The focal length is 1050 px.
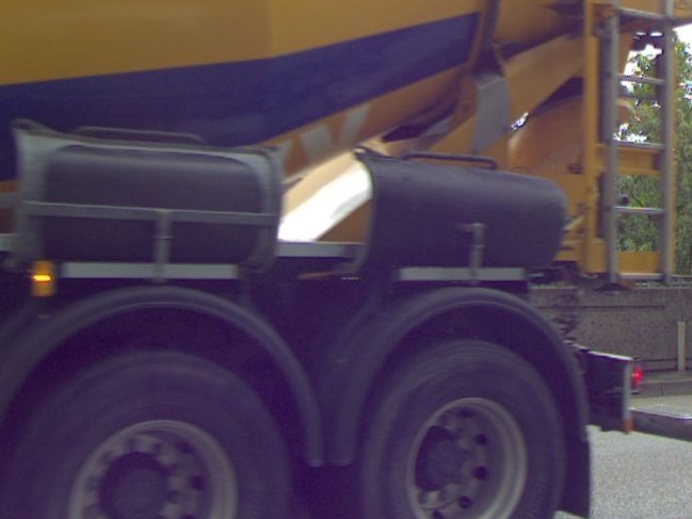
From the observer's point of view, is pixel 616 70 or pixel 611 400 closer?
pixel 611 400

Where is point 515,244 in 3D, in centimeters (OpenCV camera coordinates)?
(77, -6, 465)

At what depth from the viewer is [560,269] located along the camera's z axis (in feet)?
15.8

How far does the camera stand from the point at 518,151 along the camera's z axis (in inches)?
226

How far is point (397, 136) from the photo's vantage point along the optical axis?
4.62 m

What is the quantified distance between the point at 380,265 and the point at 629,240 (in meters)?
1.34

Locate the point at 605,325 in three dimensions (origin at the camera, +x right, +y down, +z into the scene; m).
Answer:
(1.33, 0.32, 5.30)

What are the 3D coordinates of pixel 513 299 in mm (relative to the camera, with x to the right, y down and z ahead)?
(768, 177, 4714)

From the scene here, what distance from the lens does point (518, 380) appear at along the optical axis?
4.59m

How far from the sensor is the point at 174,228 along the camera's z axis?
4082 mm

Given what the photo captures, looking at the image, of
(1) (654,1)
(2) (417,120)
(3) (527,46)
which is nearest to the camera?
(2) (417,120)

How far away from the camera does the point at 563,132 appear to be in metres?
5.36

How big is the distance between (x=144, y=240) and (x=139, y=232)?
4cm

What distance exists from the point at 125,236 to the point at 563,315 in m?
2.34

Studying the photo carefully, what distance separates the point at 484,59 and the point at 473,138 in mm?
828

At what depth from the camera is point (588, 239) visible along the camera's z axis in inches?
188

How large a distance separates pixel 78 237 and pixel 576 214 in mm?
2195

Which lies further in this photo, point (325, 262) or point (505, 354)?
point (505, 354)

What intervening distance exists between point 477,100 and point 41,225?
83.2 inches

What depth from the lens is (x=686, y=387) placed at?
211 inches

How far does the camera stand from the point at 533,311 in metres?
4.70

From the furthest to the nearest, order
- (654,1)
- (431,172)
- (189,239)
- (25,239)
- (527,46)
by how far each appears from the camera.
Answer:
1. (431,172)
2. (654,1)
3. (527,46)
4. (189,239)
5. (25,239)

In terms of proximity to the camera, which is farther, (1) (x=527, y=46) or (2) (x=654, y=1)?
(2) (x=654, y=1)
